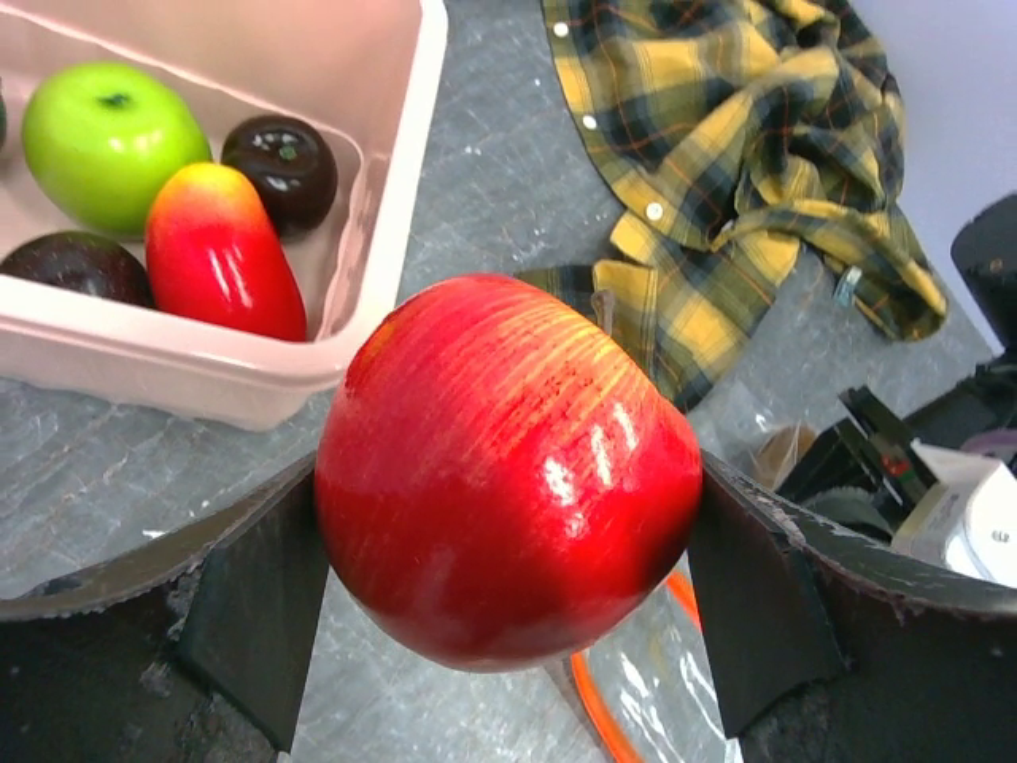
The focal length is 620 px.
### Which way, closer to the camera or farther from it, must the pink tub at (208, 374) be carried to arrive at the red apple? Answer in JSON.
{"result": "closer"}

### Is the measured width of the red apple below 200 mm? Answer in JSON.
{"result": true}

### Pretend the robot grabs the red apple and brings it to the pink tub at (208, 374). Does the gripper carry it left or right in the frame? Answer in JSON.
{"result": "left"}

